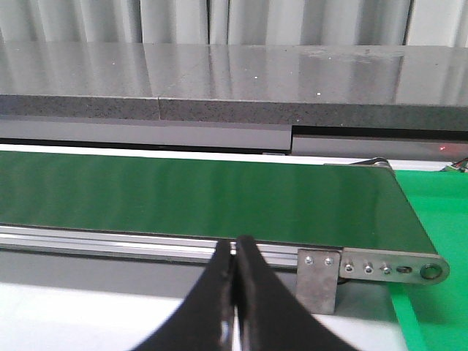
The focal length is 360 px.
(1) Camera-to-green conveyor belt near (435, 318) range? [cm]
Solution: 31 centimeters.
